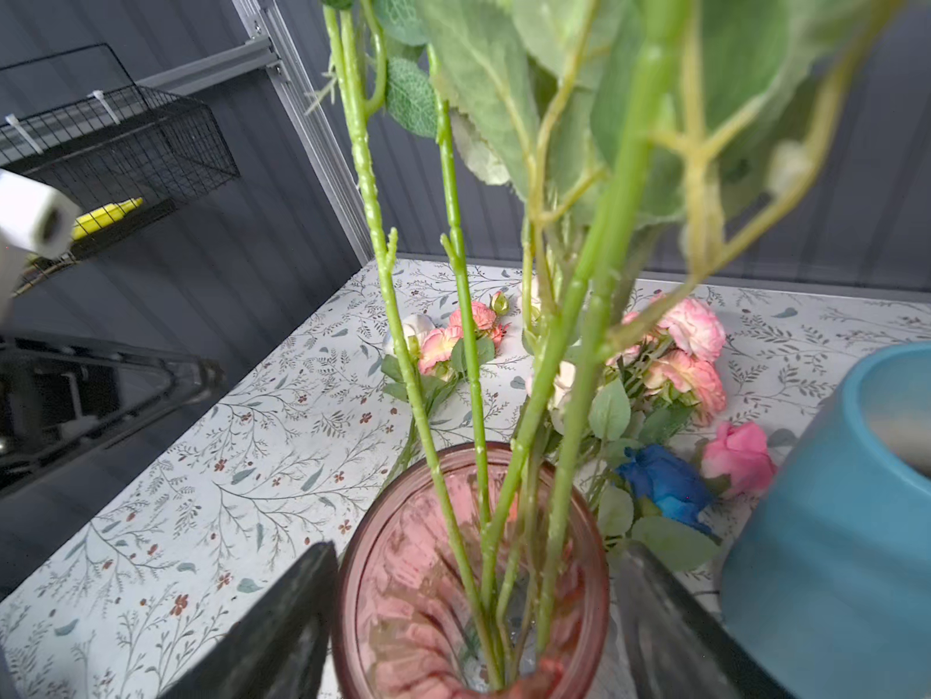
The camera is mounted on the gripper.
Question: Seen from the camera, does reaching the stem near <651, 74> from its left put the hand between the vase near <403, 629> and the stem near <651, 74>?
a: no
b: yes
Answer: b

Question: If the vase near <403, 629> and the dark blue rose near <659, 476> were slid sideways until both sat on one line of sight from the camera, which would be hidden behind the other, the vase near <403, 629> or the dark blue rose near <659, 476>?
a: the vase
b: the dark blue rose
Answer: b

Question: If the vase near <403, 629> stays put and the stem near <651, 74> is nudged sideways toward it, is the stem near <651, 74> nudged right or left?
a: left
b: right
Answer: a

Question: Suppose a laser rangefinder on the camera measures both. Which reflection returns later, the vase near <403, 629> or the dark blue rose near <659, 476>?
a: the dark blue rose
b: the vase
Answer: a

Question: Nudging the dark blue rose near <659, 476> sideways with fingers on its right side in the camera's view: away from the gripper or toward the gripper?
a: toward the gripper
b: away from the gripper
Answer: a

